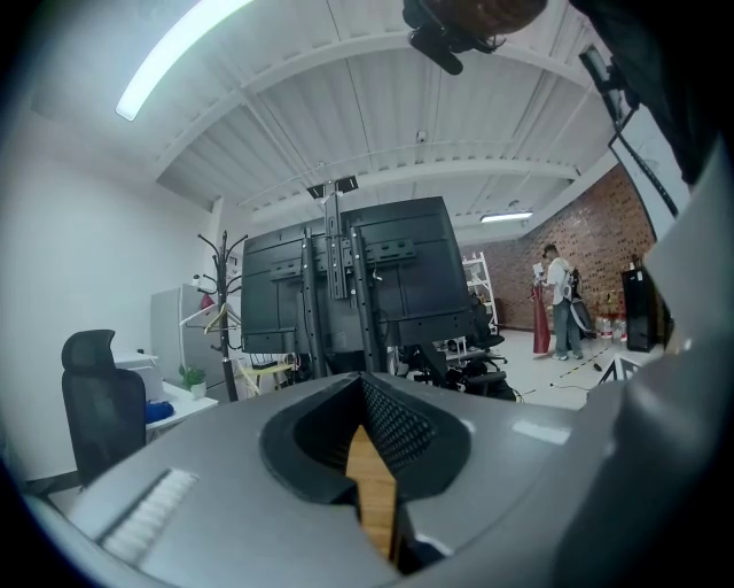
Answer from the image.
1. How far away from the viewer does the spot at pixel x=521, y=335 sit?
3.09 m
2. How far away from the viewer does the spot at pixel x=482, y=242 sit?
3.57 m
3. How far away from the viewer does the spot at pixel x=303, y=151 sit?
1.47 m
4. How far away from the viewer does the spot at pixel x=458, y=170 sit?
1.72 m
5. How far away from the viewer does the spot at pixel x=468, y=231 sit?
3.40 m
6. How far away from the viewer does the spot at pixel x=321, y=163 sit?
1.67 m
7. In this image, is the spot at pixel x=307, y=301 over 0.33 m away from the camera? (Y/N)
Y
